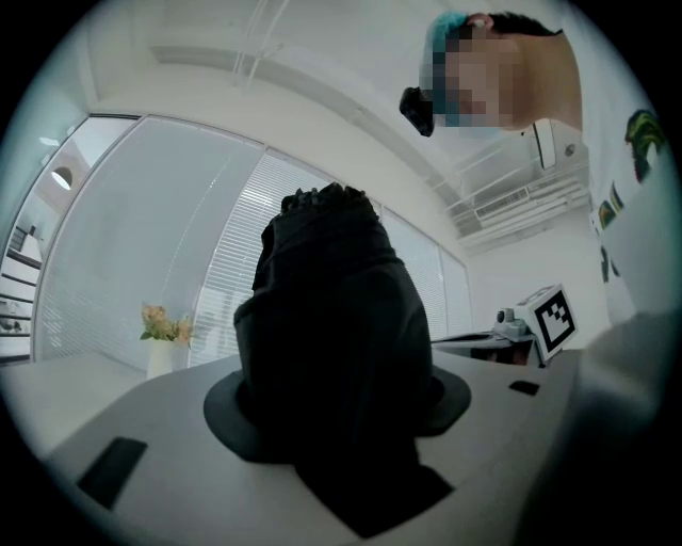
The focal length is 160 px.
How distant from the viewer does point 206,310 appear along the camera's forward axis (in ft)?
1.986

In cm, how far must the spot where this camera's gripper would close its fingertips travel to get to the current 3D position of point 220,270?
83.4

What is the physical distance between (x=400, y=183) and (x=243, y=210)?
72.19 inches

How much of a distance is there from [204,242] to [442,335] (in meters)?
2.241

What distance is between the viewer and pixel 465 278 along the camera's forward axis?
2380mm

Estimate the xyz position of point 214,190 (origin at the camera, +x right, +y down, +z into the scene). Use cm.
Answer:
(-73.6, -47.5, 73.3)

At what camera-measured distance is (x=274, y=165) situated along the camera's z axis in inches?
38.83

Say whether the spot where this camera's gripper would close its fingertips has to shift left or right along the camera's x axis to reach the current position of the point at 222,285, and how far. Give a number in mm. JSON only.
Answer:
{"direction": "left", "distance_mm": 584}

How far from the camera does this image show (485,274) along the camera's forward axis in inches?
94.74

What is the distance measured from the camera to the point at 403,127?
5.115ft

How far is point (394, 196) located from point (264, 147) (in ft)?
4.526

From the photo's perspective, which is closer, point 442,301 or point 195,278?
point 195,278

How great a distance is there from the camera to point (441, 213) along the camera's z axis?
2.396 metres

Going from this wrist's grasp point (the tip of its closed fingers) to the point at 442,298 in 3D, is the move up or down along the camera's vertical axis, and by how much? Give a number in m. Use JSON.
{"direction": "down", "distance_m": 0.266}

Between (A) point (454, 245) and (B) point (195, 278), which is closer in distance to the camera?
(B) point (195, 278)

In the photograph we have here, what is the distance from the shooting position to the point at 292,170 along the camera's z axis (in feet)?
3.491

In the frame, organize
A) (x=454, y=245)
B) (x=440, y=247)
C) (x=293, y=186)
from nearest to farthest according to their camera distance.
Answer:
1. (x=293, y=186)
2. (x=440, y=247)
3. (x=454, y=245)

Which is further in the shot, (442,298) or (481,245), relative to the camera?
(481,245)

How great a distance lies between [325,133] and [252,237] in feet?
4.531

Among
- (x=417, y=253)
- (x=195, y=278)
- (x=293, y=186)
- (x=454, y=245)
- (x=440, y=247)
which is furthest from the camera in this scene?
(x=454, y=245)

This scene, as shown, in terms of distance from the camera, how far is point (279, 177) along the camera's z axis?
988mm

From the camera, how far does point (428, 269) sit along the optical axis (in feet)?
5.609

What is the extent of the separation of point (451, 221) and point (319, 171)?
8.755 ft

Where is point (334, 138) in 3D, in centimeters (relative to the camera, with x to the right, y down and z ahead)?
(-7.6, -140.4, 139.9)

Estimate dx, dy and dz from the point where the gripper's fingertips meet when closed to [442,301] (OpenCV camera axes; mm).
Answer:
(1213, 301, 1625)

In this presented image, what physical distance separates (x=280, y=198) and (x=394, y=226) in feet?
3.597

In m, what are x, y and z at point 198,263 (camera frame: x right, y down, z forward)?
(-0.691, -0.039, 0.630)
